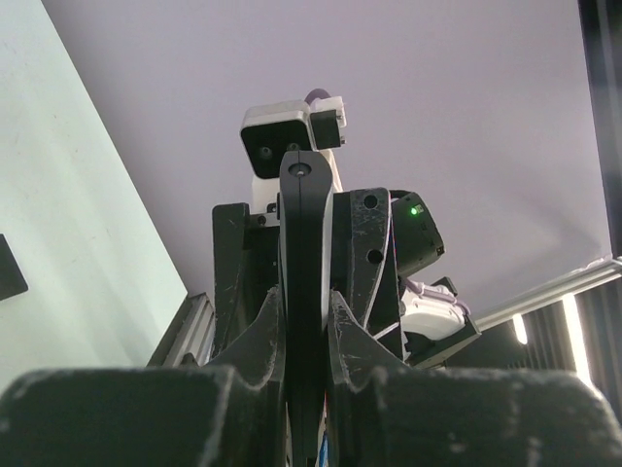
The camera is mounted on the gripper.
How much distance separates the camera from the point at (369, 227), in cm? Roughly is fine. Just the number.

21

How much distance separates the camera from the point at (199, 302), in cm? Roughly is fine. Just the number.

79

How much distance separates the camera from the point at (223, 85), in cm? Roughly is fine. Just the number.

71

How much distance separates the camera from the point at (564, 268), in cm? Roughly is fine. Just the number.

91

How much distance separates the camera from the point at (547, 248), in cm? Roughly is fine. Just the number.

89

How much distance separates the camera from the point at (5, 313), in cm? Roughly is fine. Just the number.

32

